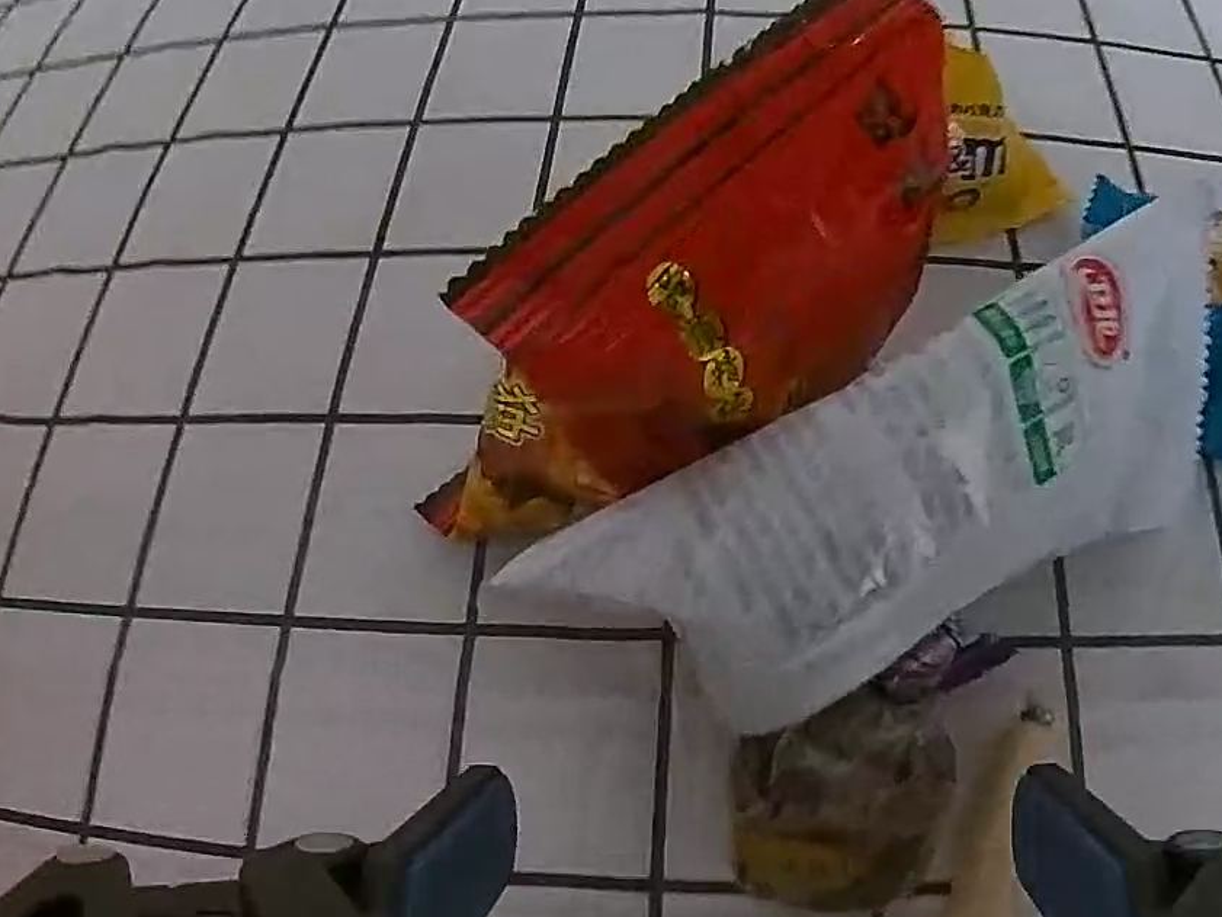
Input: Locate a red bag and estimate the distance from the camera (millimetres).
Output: [718, 282], 149 millimetres
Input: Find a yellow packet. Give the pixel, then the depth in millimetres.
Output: [990, 153], 237 millimetres
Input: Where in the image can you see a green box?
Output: Not found
